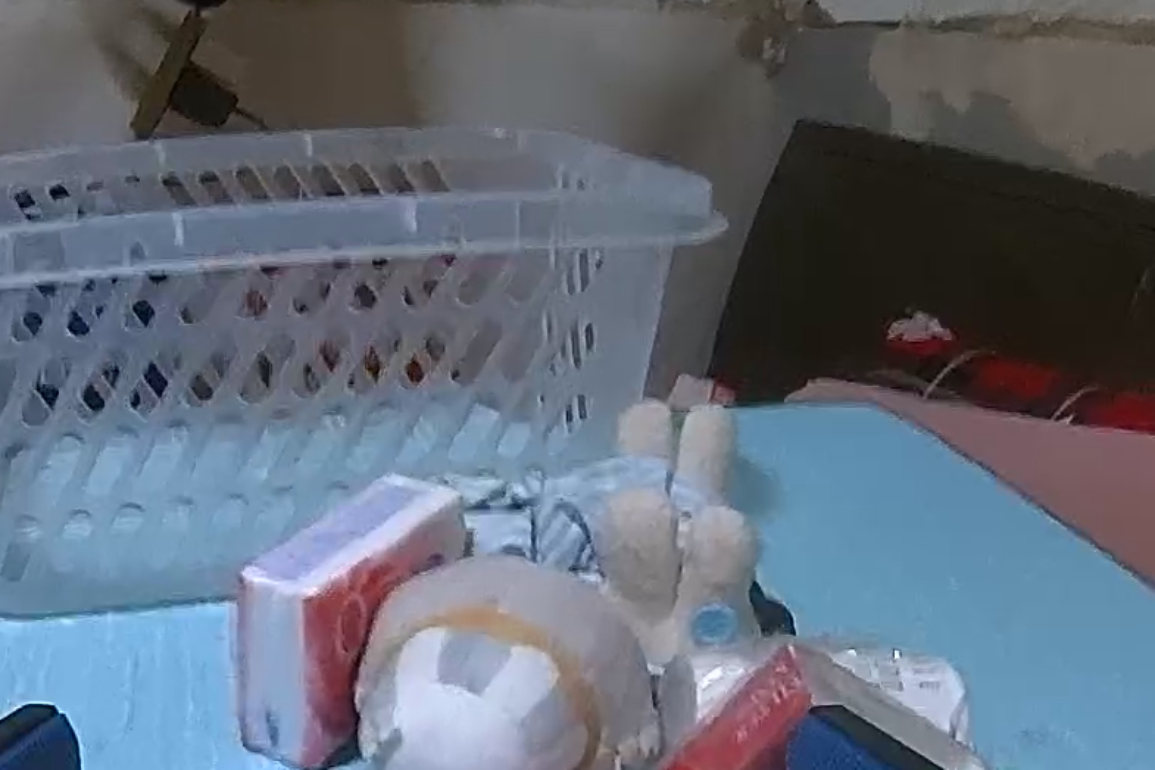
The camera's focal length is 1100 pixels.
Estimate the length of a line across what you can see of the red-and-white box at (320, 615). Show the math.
True size ≈ 8.5 cm
Endpoints: (244, 744), (403, 477)
Apparent size = sqrt((403 - 244)^2 + (744 - 477)^2) = 311 px
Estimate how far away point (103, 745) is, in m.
0.284
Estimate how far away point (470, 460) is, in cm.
35.6
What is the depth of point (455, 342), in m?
0.334
